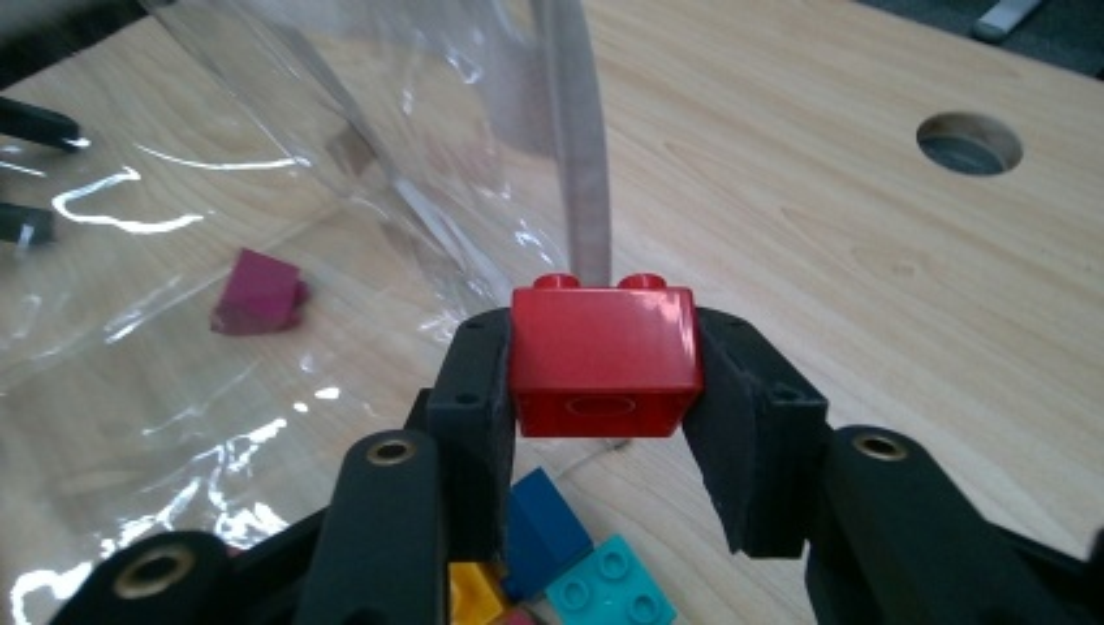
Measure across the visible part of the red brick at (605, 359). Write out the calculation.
Physical size ≈ 2.8 cm
Edges: (605, 290), (605, 436)
Size in pixels = 436 - 290 = 146 px
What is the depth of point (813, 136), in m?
0.309
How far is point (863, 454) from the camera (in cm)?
6.7
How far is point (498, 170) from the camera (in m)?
0.320
